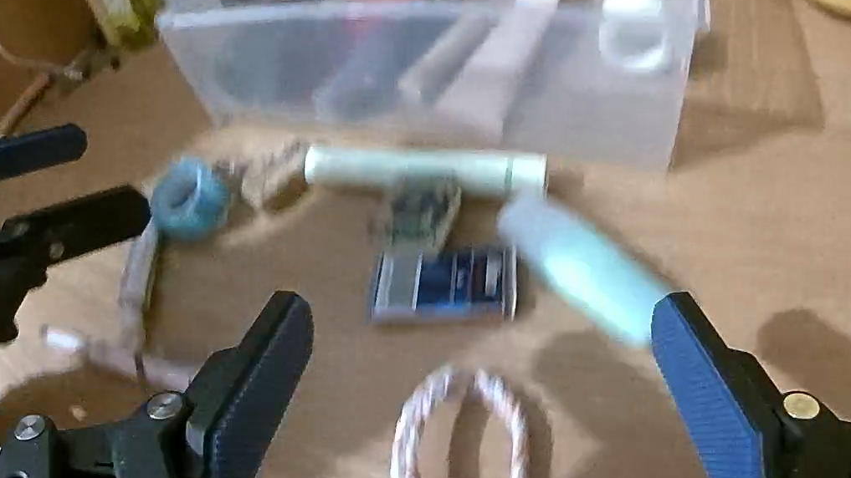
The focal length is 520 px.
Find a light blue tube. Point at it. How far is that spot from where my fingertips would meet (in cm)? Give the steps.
Where the fingertips would meet: at (483, 311), depth: about 12.9 cm
Light blue tube: at (583, 267), depth: about 16.5 cm
Forward = object depth - fingertip depth = 16.5 - 12.9 = 3.6 cm
Right of the fingertips: about 3.3 cm
Down from the fingertips: about -0.4 cm
Distance = sqrt(forward^2 + right^2 + down^2) = sqrt(3.6^2 + 3.3^2 + (-0.4)^2) = 4.9 cm
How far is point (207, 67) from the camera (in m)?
0.24
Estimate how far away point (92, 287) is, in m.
0.21
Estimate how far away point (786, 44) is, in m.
0.25
